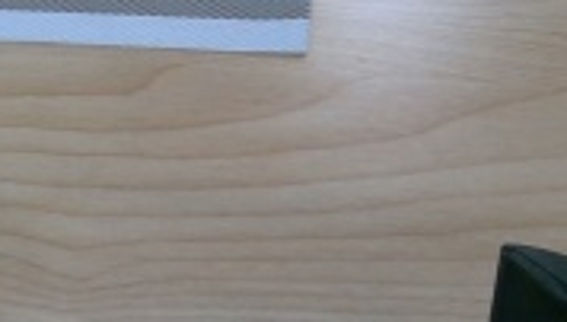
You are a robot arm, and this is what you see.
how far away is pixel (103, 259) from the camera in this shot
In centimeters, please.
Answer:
Roughly 16.1 cm.
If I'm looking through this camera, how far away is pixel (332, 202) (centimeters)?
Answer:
17.5 cm.
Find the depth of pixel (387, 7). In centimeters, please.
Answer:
22.4 cm, roughly.
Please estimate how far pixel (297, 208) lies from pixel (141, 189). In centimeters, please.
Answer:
About 4.0 cm.
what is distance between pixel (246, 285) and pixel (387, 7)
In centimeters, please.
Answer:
Roughly 10.6 cm in a straight line.
